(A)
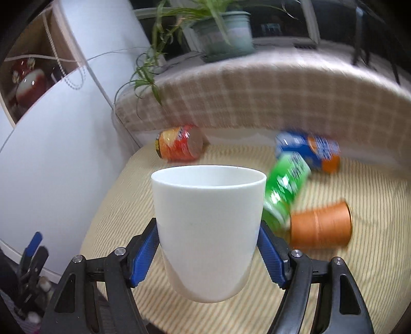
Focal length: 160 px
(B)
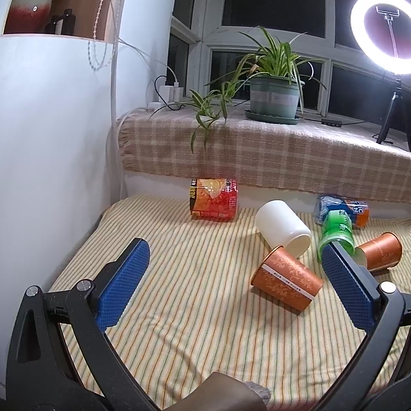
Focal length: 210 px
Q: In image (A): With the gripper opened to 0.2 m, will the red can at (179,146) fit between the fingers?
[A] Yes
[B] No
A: A
